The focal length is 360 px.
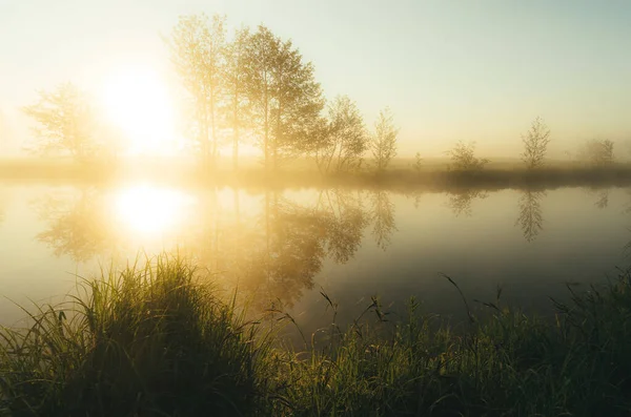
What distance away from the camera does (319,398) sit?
3.86m

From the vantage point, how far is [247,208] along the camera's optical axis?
23.5m

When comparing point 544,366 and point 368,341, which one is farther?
point 368,341

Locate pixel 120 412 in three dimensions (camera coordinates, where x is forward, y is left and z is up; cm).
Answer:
(306, 166, -174)

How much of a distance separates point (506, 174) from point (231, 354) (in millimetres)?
55221

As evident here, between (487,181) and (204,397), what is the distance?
170ft

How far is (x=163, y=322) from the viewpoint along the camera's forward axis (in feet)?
13.6

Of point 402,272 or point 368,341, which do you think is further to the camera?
point 402,272

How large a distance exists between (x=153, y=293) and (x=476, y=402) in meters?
3.98

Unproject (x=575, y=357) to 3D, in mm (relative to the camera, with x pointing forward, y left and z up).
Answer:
(4250, -3083, -1769)

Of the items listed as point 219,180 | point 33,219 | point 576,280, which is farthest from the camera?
point 219,180

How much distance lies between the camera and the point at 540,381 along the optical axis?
375 centimetres

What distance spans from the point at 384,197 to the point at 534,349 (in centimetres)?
2681

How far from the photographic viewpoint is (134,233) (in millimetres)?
14406

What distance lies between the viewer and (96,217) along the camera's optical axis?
18.3 metres

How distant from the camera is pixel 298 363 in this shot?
177 inches

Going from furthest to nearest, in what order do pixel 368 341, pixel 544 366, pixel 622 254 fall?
pixel 622 254
pixel 368 341
pixel 544 366

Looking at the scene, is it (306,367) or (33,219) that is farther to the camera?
(33,219)

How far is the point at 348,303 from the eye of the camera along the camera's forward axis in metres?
7.61

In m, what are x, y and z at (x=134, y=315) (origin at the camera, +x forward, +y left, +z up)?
(3.88, 1.96, -1.16)

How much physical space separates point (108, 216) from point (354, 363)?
18268mm

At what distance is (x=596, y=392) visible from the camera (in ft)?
12.0

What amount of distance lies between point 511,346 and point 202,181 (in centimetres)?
4371
